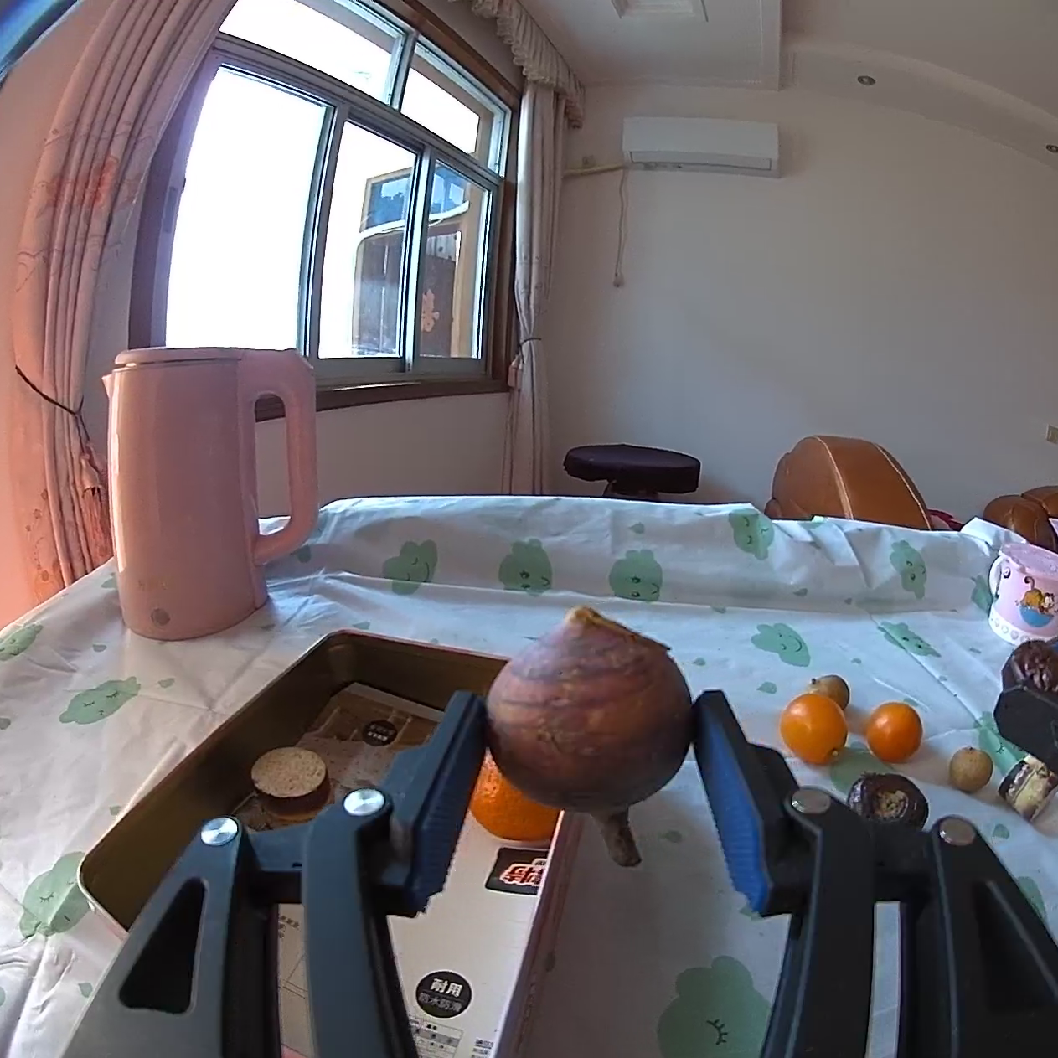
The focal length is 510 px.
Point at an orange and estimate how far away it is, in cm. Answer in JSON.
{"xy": [814, 731], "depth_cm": 23.6}
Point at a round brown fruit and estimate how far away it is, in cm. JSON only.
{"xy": [591, 709], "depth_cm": 10.1}
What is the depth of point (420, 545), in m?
0.421
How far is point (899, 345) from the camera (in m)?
2.011
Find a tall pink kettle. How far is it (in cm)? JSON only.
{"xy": [191, 549], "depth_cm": 29.1}
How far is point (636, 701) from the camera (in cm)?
10.3
